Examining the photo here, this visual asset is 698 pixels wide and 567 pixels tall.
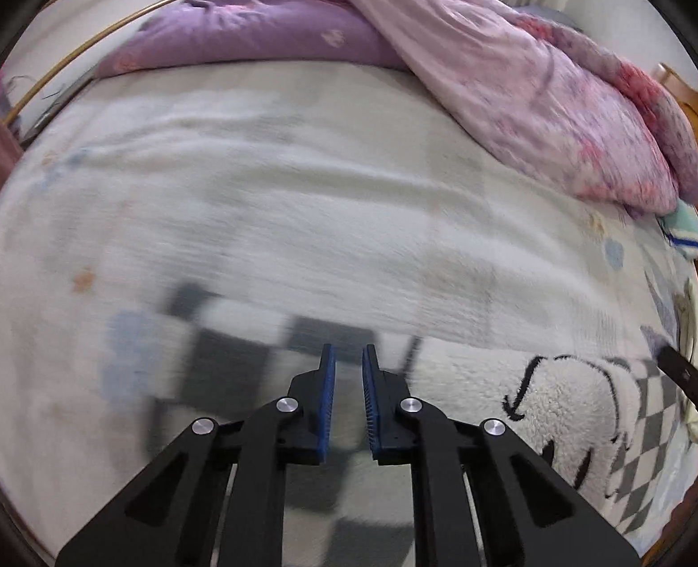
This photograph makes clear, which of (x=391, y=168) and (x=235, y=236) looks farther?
(x=391, y=168)

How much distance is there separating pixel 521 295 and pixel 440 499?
20.4cm

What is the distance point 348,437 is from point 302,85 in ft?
1.298

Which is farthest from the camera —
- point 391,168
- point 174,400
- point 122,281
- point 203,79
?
point 203,79

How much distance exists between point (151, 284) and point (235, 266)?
7.7 centimetres

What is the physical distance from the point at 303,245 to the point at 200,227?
9.0 cm

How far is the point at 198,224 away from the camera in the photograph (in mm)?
199

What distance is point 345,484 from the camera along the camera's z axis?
5.07 inches

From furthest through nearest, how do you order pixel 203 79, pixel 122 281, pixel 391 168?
pixel 203 79, pixel 391 168, pixel 122 281

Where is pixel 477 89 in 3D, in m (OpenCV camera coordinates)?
(0.174, -0.264, 0.273)

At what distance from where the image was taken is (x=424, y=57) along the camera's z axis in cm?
27.6

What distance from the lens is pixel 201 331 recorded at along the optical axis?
16.3 centimetres

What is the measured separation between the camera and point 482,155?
272 mm

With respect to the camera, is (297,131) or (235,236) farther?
(297,131)

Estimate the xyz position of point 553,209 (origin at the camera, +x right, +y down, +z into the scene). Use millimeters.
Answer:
(245, -89, 254)

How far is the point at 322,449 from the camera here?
66 millimetres

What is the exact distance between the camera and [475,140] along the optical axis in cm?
28.2

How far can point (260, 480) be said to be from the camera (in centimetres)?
5.0

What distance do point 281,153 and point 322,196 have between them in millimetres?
71

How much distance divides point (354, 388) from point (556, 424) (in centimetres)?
16.5

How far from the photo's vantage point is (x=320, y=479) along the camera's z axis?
129 millimetres

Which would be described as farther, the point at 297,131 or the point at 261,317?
the point at 297,131

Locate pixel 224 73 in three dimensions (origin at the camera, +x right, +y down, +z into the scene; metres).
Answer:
(-0.200, -0.338, 0.311)
